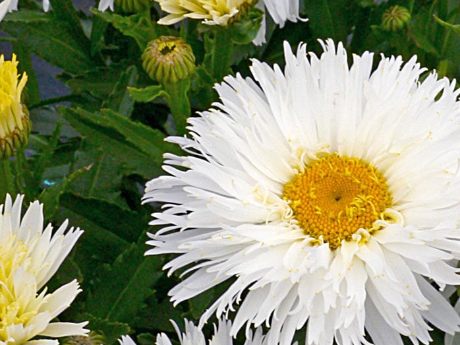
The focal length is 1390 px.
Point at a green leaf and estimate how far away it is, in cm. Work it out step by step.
Location: (120, 138)
Endpoints: (60, 107), (161, 161)
Span in pixels = sqrt((161 - 60)^2 + (161 - 107)^2) = 115 px
Actual span: about 3.6 cm
Depth = focal length * actual span / span in pixels = 1390 * 3.6 / 115 = 43.5 cm
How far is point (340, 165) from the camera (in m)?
0.404
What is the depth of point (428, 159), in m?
0.390
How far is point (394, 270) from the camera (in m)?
0.379
